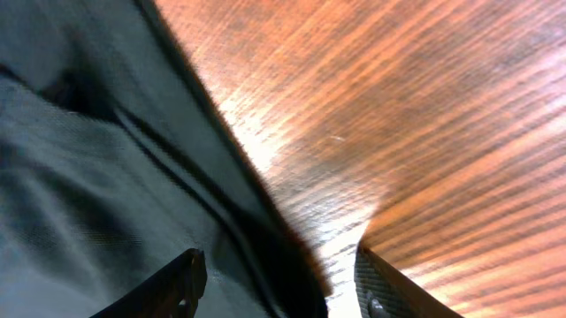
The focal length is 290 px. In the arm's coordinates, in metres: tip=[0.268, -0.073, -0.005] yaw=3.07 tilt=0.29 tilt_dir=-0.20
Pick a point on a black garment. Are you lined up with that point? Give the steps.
Black garment: at (130, 188)
Spot straight below the gripper: (284, 251)
Offset right in the image ≈ -0.061 m
Offset up in the image ≈ 0.016 m
Image right, in the arm's axes = (cos(yaw), sin(yaw)) = (cos(3.07), sin(3.07)) = (-0.997, 0.072)
Image up, in the arm's axes = (-sin(yaw), cos(yaw)) = (-0.072, -0.997)
Move = offset right × image right + offset up × image up = -0.061 × (-0.997, 0.072) + 0.016 × (-0.072, -0.997) = (0.060, -0.020) m
New position = tip + move = (0.268, -0.073) + (0.060, -0.020) = (0.328, -0.093) m
Length of the move = √(0.060² + (-0.020)²) = 0.063 m
Lined up (within 0.02 m)? 0.063 ≥ 0.02, so no
